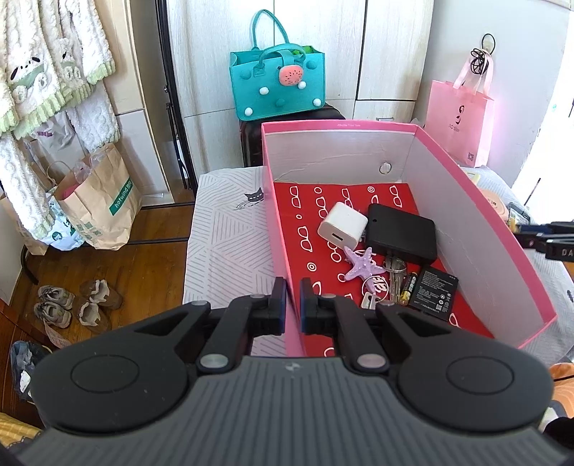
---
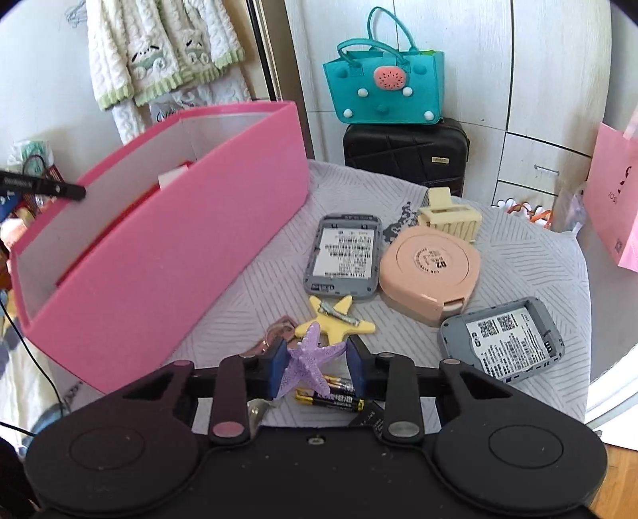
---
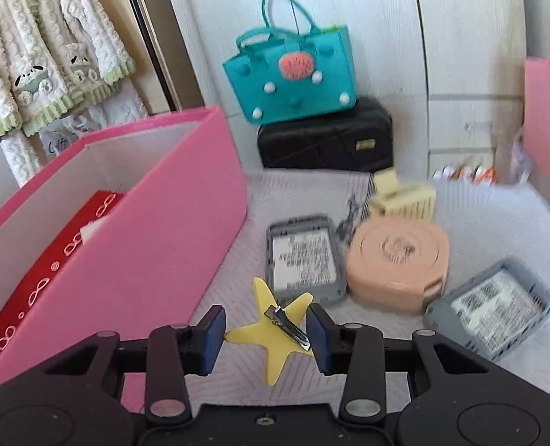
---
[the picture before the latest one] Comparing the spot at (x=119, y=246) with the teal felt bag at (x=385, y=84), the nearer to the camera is the spot at (x=119, y=246).
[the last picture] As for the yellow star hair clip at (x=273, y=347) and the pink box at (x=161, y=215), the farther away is the pink box.
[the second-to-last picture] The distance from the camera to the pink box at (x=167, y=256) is 7.1 inches.
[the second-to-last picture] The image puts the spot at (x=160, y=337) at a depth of 7.7 inches.
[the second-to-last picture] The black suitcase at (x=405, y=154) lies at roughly 28.9 inches from the camera.
